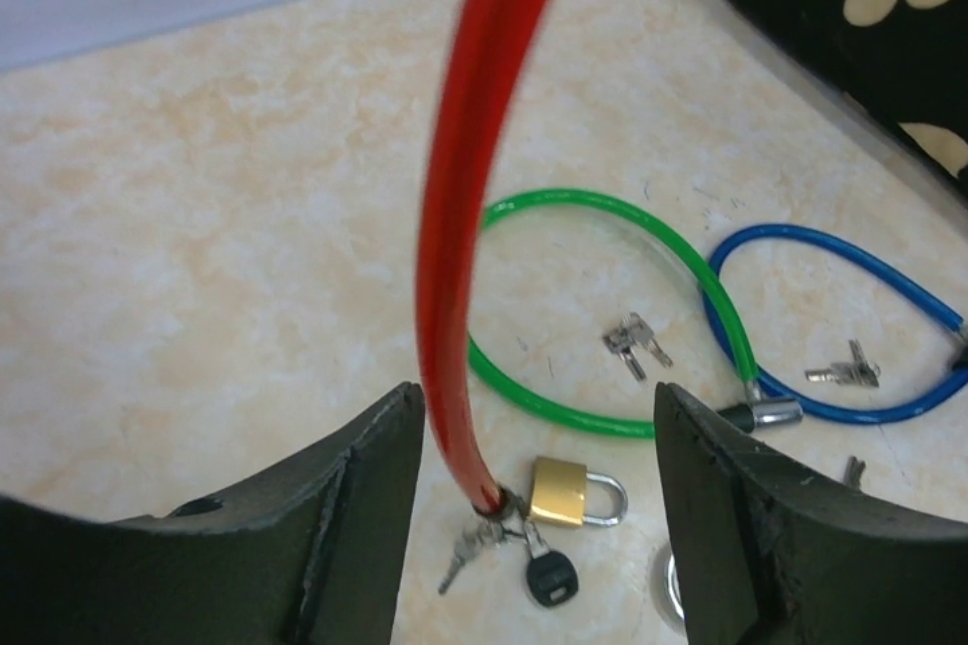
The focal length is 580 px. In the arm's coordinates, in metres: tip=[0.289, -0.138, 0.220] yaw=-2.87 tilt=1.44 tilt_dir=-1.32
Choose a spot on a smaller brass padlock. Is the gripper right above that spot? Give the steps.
Smaller brass padlock: pixel (563, 477)
Where the gripper would land: (486, 556)
Error right in the image ~ 0.042 m
Error up in the image ~ 0.042 m
Image right, in the arm's axes = (cos(yaw), sin(yaw)) = (cos(-2.87), sin(-2.87)) = (-0.963, -0.268)
Image up, in the arm's axes = (-sin(yaw), cos(yaw)) = (0.268, -0.963)
Move = error right * image right + error up * image up = 0.042 * (-0.963, -0.268) + 0.042 * (0.268, -0.963) = (-0.029, -0.052) m
Target = tip + move = (0.289, -0.138) + (-0.029, -0.052) = (0.260, -0.190) m
Length of the move = sqrt((-0.029)**2 + (-0.052)**2) = 0.060 m
Lined up (within 0.02 m)? 0.060 >= 0.02, so no
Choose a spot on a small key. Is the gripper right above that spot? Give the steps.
Small key: pixel (551, 574)
Where the gripper would land: (486, 556)
Error right in the image ~ 0.036 m
Error up in the image ~ -0.009 m
Image right, in the arm's axes = (cos(yaw), sin(yaw)) = (cos(-2.87), sin(-2.87)) = (-0.963, -0.268)
Image up, in the arm's axes = (-sin(yaw), cos(yaw)) = (0.268, -0.963)
Move = error right * image right + error up * image up = 0.036 * (-0.963, -0.268) + (-0.009) * (0.268, -0.963) = (-0.037, -0.001) m
Target = tip + move = (0.289, -0.138) + (-0.037, -0.001) = (0.252, -0.139) m
Length of the move = sqrt((-0.037)**2 + (-0.001)**2) = 0.037 m
Lined up (within 0.02 m)? 0.037 >= 0.02, so no
